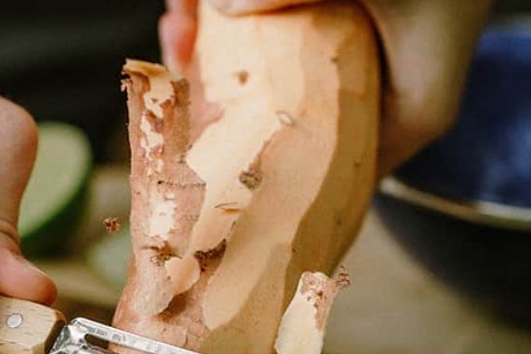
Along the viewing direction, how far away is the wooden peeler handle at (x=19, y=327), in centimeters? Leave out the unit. 55.0
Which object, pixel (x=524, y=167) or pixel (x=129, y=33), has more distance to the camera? pixel (x=129, y=33)
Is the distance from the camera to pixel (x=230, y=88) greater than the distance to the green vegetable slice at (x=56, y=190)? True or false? False.
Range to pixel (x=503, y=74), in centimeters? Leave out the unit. 79.0
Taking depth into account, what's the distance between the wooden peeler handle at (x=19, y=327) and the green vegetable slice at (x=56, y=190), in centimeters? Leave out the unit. 20.7
